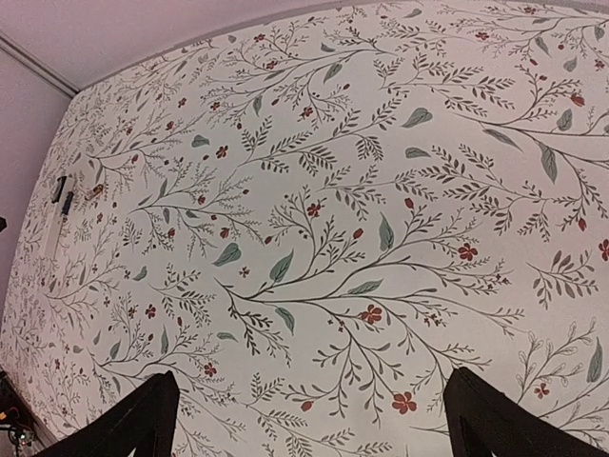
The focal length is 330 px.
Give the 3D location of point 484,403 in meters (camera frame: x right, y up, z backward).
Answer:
(0.047, -0.046, -0.068)

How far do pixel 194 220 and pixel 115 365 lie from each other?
0.691ft

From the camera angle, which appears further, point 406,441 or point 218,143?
point 218,143

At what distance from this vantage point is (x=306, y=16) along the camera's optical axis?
39.0 cm

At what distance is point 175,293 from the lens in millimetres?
323

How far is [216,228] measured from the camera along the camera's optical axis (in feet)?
1.075

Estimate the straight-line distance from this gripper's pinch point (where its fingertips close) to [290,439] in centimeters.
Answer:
19.0

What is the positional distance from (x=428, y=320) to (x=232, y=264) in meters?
0.185

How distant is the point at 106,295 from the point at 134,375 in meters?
0.118

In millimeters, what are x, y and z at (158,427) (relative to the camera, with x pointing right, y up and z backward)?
(-45, -62, -80)

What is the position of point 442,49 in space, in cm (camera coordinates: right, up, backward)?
(14.7, 19.1, -29.5)

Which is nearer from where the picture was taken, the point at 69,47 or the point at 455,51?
the point at 455,51

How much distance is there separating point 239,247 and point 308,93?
0.182 m

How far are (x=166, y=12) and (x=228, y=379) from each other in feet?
1.852

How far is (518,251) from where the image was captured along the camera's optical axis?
216 mm

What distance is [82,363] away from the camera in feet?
1.161

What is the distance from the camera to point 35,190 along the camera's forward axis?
58.4 cm

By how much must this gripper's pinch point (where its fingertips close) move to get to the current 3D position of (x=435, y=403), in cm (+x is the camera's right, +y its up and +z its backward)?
(9.6, -8.0, -11.3)

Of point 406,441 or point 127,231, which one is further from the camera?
point 127,231

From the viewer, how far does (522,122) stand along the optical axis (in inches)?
9.50

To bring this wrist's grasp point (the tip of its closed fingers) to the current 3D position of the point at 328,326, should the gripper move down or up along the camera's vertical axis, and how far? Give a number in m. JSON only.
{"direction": "down", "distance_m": 0.028}

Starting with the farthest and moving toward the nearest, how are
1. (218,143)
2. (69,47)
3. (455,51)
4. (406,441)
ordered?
(69,47), (218,143), (455,51), (406,441)

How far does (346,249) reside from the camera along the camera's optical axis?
10.62 inches

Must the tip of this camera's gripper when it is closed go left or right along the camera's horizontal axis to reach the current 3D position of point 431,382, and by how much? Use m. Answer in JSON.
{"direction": "right", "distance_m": 0.093}

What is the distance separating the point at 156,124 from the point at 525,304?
499 millimetres

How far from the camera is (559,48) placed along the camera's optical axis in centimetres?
24.4

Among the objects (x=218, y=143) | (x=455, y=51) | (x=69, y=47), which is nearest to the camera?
(x=455, y=51)
